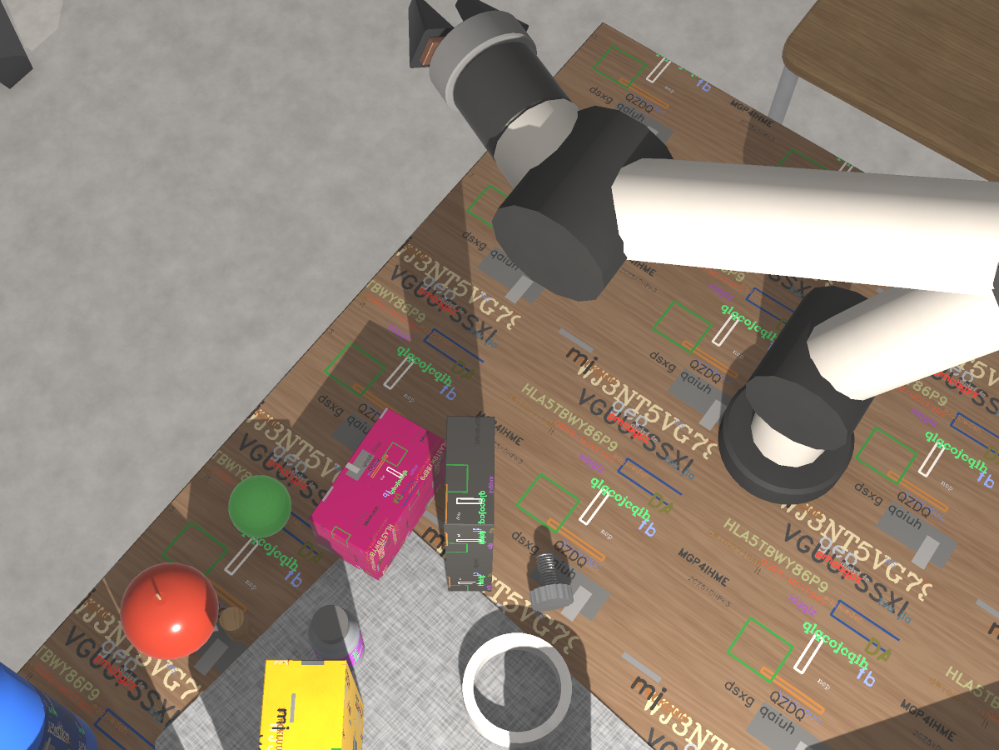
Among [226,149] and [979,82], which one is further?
[226,149]

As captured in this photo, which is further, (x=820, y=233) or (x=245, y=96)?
(x=245, y=96)

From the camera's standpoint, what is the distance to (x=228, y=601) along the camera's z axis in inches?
46.11

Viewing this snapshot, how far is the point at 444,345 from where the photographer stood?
1287 mm

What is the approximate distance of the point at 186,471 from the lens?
2.22 m

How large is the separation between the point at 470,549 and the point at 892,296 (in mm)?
389

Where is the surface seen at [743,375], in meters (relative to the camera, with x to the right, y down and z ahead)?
(0.241, 0.000, 1.278)

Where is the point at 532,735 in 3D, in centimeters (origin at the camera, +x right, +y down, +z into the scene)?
(2.8, 30.6, 109.8)

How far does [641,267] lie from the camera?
52.33 inches

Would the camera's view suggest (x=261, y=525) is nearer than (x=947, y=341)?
No

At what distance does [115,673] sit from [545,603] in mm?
385

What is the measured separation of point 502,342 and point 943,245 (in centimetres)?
56.2

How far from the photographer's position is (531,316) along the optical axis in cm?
130.3

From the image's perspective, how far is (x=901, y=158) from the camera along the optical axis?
2524 millimetres

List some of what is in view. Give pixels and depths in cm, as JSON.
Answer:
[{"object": "bolt", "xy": [549, 587], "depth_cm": 114.3}, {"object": "cylinder", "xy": [235, 624], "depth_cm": 112.4}]

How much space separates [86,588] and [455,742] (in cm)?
119.5

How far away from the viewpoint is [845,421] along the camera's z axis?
1042 millimetres

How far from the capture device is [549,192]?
876 millimetres
